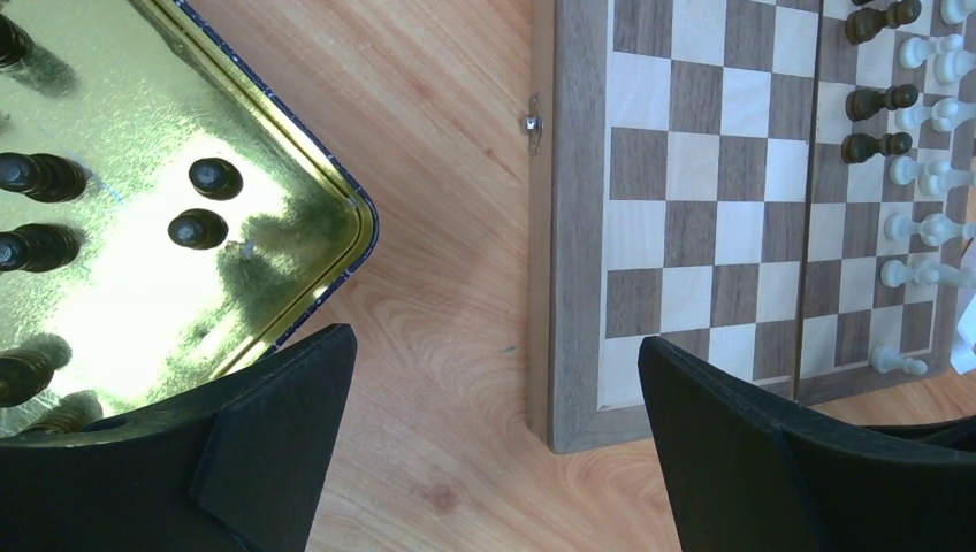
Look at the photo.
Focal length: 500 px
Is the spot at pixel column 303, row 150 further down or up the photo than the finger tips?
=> up
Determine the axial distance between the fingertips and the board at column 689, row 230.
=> 86 mm
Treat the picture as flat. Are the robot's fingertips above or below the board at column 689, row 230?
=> below
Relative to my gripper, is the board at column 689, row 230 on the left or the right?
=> right
